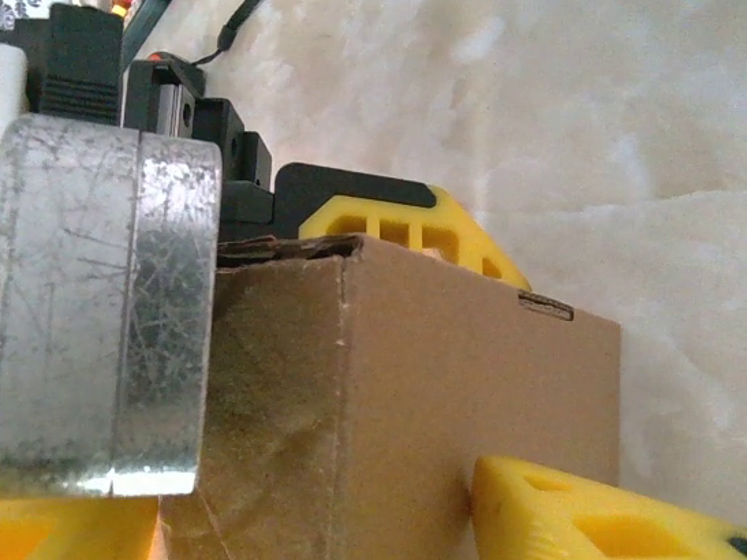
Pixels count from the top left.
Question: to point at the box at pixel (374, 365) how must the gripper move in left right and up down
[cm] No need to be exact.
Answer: 1cm right, 3cm up.

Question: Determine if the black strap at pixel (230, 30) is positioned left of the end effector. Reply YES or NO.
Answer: YES.

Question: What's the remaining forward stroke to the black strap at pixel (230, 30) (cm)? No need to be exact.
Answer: Roughly 34cm.

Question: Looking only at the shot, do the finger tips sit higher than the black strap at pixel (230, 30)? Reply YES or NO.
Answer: NO.

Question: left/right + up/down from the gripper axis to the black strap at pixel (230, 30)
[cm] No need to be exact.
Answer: 5cm left, 7cm up.

